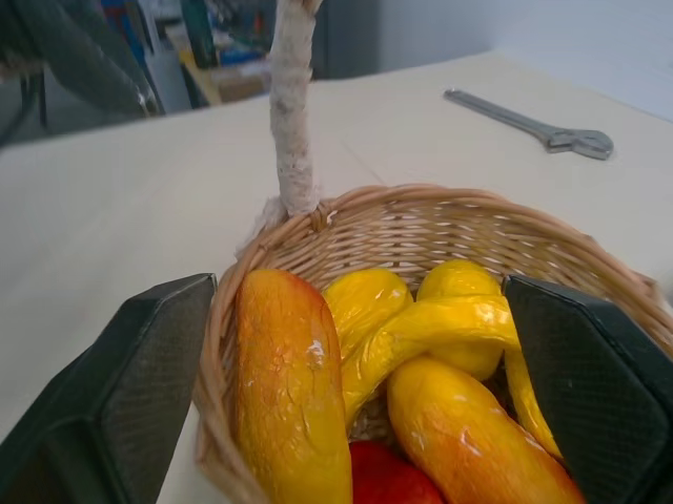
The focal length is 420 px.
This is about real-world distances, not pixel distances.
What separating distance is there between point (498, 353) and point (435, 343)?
0.120ft

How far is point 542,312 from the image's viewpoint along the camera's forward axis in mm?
85

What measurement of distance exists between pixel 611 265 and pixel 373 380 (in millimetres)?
131

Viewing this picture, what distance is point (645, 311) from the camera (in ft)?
0.624

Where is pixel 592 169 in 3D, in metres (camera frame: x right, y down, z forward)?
(0.282, -0.089, 0.443)

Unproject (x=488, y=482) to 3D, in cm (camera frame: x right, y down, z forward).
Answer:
(5.6, 8.2, 14.6)

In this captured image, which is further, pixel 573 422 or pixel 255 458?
pixel 255 458

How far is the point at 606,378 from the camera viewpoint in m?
0.066

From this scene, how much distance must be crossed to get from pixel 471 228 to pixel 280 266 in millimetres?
116

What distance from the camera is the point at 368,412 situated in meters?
0.205

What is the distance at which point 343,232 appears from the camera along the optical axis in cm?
23.5

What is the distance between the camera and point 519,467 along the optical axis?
146mm

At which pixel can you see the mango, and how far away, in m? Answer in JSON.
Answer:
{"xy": [289, 390], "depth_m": 0.147}

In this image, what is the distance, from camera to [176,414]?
0.252ft

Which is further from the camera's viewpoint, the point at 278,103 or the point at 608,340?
the point at 278,103

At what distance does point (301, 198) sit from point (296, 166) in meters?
0.019

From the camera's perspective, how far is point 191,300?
0.287 feet
